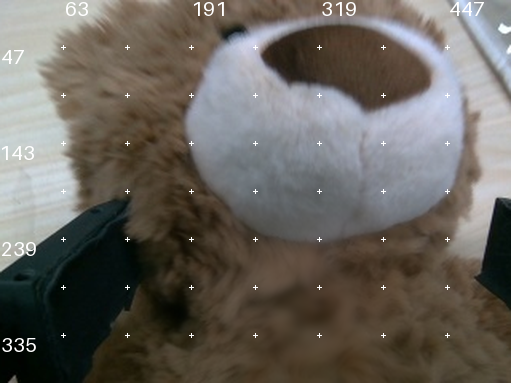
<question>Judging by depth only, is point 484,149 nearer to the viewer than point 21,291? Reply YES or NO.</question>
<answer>NO</answer>
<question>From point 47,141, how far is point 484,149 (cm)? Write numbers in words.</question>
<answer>twenty-five centimetres</answer>
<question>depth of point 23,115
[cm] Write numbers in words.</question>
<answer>twenty-one centimetres</answer>
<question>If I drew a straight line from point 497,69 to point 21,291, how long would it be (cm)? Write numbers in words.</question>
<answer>twenty-six centimetres</answer>
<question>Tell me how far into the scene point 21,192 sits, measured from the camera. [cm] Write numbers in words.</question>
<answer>nineteen centimetres</answer>
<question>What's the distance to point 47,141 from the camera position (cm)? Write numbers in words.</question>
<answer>twenty centimetres</answer>
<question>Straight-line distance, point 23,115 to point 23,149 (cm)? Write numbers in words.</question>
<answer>two centimetres</answer>
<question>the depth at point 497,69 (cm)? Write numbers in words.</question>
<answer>twenty-one centimetres</answer>
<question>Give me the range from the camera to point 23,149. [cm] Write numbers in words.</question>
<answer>twenty centimetres</answer>
